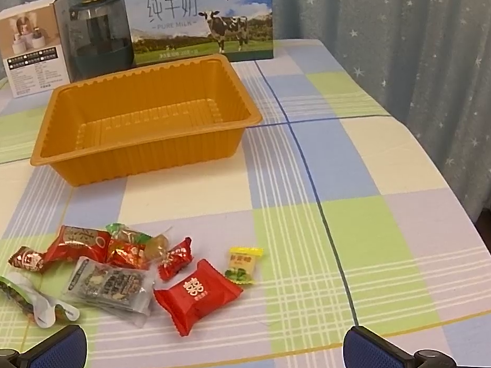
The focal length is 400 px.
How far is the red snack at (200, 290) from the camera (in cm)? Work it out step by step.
Physical size: about 5.7 cm
Edges: (169, 314), (222, 274)
Apparent size = sqrt((222 - 169)^2 + (314 - 274)^2) = 66 px
Depth = focal length * physical size / apparent size = 400 * 5.7 / 66 = 34.5 cm
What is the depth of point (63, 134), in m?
0.507
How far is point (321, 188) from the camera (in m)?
0.430
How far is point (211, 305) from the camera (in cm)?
31.7
